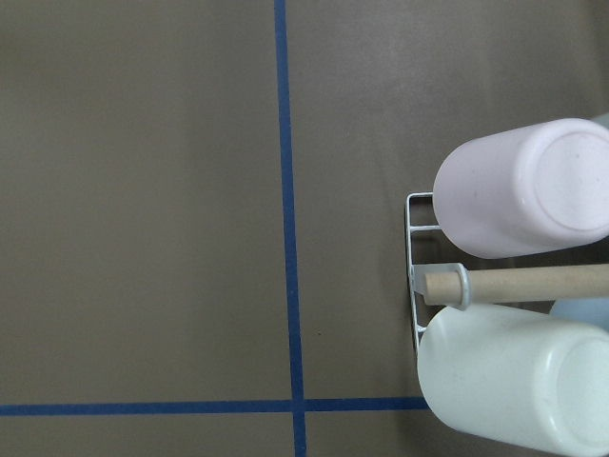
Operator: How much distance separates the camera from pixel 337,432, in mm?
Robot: about 352 mm
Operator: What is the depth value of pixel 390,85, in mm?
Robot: about 367 mm
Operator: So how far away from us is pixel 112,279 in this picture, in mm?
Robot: about 387 mm
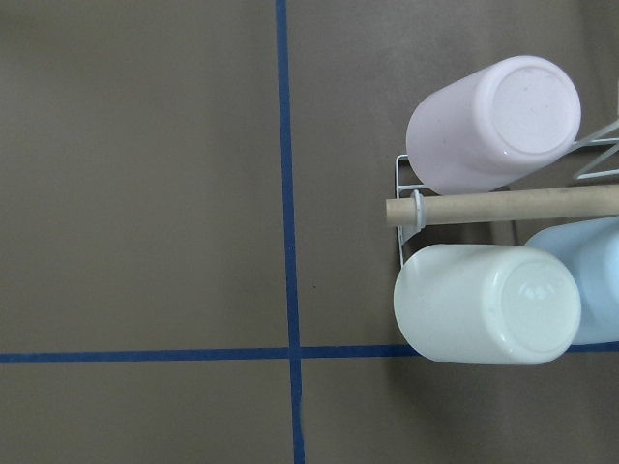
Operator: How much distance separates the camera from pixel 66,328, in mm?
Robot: about 431 mm
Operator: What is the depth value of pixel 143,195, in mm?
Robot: about 425 mm
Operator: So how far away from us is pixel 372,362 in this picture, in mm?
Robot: about 380 mm
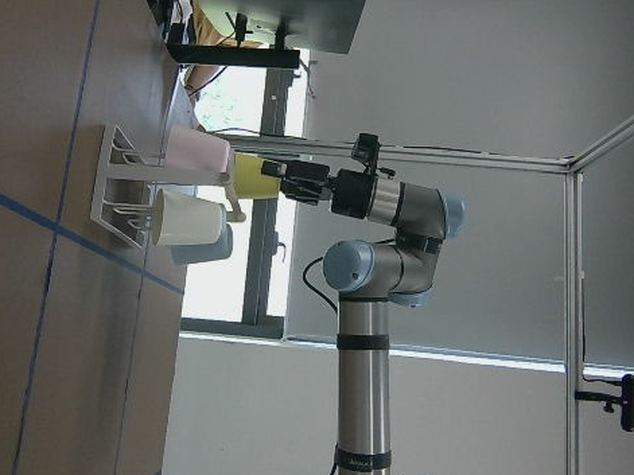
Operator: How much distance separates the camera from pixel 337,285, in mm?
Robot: about 944 mm
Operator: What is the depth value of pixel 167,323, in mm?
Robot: about 1323 mm
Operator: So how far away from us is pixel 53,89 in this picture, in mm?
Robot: about 647 mm
